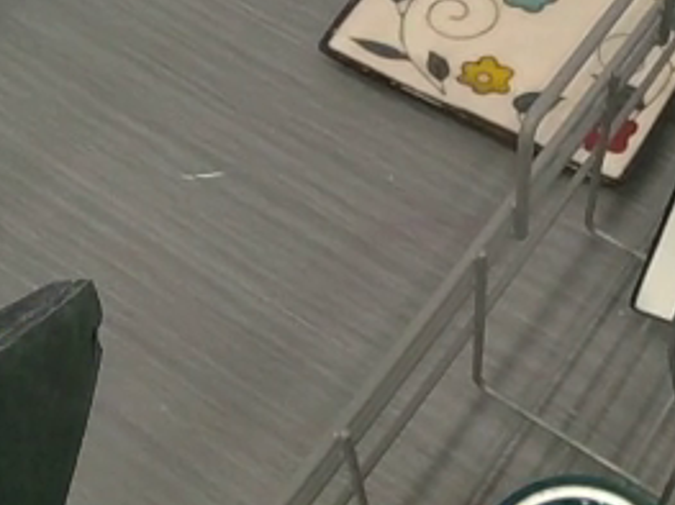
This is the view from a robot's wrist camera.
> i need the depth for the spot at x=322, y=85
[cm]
I'd estimate 63.3 centimetres.
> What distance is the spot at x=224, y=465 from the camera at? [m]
Close to 0.514 metres.
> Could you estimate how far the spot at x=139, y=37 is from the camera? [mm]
I'd say 666 millimetres.
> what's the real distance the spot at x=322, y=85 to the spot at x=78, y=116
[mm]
They're about 154 millimetres apart.
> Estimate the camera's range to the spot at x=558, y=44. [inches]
24.5 inches.
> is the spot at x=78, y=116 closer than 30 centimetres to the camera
no
